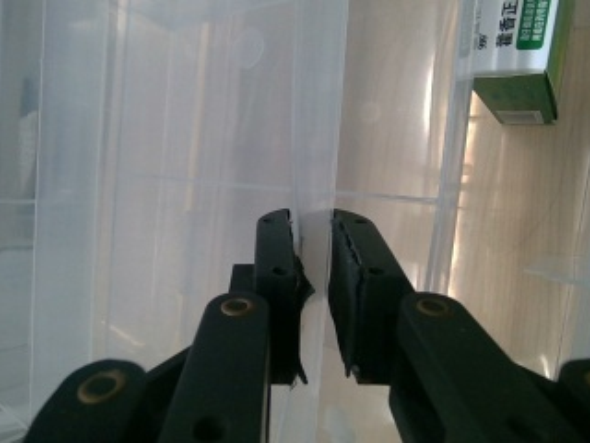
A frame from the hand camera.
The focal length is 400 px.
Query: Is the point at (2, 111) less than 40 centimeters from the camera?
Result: yes
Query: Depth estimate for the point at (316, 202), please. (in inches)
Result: 4.2 inches
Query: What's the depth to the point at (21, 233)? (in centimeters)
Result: 26.9 centimeters
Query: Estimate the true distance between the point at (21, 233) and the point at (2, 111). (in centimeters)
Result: 8.5 centimeters
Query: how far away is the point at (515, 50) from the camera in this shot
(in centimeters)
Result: 14.8 centimeters
